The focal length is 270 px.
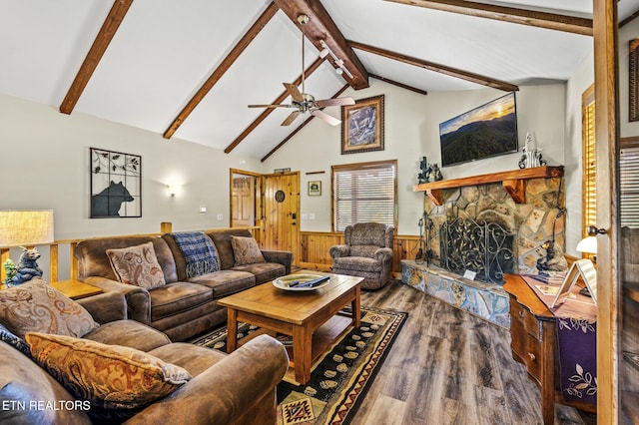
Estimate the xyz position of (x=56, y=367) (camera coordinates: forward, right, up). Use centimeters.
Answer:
(81, -78, -46)

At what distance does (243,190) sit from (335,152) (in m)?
2.78

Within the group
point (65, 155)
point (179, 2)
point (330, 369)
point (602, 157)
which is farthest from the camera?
point (65, 155)

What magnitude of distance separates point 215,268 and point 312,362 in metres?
1.87

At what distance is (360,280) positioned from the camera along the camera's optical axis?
278 cm

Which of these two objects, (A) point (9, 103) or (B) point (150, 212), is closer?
(A) point (9, 103)

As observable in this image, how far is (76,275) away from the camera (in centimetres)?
271

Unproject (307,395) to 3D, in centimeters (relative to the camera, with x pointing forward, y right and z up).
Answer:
(176, -8, -119)

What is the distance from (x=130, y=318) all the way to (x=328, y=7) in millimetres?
3814

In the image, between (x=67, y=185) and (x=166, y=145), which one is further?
(x=166, y=145)

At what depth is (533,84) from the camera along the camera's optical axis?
302cm

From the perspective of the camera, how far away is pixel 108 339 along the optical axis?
5.06ft

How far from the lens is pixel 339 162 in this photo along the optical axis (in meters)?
5.54

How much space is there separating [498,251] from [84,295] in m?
4.11

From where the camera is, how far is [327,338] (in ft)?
7.96

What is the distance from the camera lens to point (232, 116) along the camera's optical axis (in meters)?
4.78

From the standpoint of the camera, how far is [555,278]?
2256 millimetres

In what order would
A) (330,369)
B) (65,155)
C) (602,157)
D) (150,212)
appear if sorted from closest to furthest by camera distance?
(602,157), (330,369), (65,155), (150,212)

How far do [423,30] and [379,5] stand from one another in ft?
1.74

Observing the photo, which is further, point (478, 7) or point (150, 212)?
point (150, 212)

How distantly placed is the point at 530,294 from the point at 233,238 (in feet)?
10.9

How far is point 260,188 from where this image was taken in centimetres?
656

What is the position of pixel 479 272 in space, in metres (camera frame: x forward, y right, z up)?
(3.45, 2.04, -0.77)
